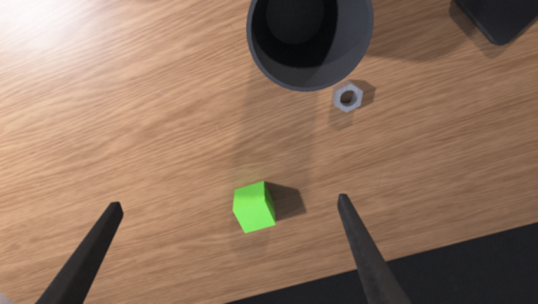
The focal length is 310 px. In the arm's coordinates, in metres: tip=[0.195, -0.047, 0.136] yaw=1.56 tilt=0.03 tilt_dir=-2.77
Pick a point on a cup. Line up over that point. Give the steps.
Cup: at (308, 40)
Going straight down, the gripper lands at: (246, 62)
Error right in the picture ≈ 0.057 m
Error up in the picture ≈ 0.021 m
Picture right, in the arm's axes = (cos(yaw), sin(yaw)) = (cos(1.56), sin(1.56)) = (0.011, 1.000)
Picture up, in the arm's axes = (-sin(yaw), cos(yaw)) = (-1.000, 0.011)
Move = error right × picture right + error up × picture up = 0.057 × (0.011, 1.000) + 0.021 × (-1.000, 0.011) = (-0.020, 0.057) m
Target = tip + move = (0.195, -0.047) + (-0.020, 0.057) = (0.175, 0.010) m
Length of the move = √((-0.020)² + 0.057²) = 0.060 m
Lined up to begin with (within 0.02 m)? 0.060 ≥ 0.02, so no
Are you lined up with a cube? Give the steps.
Cube: at (254, 207)
Going straight down, the gripper lands at: (246, 62)
Error right in the picture ≈ 0.003 m
Error up in the picture ≈ -0.146 m
Picture right, in the arm's axes = (cos(yaw), sin(yaw)) = (cos(1.56), sin(1.56)) = (0.011, 1.000)
Picture up, in the arm's axes = (-sin(yaw), cos(yaw)) = (-1.000, 0.011)
Move = error right × picture right + error up × picture up = 0.003 × (0.011, 1.000) + (-0.146) × (-1.000, 0.011) = (0.146, 0.001) m
Target = tip + move = (0.195, -0.047) + (0.146, 0.001) = (0.341, -0.046) m
Length of the move = √(0.146² + 0.001²) = 0.146 m
Lined up (within 0.02 m)? 0.146 ≥ 0.02, so no
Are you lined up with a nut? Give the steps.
Nut: at (352, 101)
Going straight down, the gripper lands at: (246, 62)
Error right in the picture ≈ 0.104 m
Error up in the picture ≈ -0.038 m
Picture right, in the arm's axes = (cos(yaw), sin(yaw)) = (cos(1.56), sin(1.56)) = (0.011, 1.000)
Picture up, in the arm's axes = (-sin(yaw), cos(yaw)) = (-1.000, 0.011)
Move = error right × picture right + error up × picture up = 0.104 × (0.011, 1.000) + (-0.038) × (-1.000, 0.011) = (0.039, 0.104) m
Target = tip + move = (0.195, -0.047) + (0.039, 0.104) = (0.234, 0.057) m
Length of the move = √(0.039² + 0.104²) = 0.111 m
Lined up (within 0.02 m)? 0.111 ≥ 0.02, so no
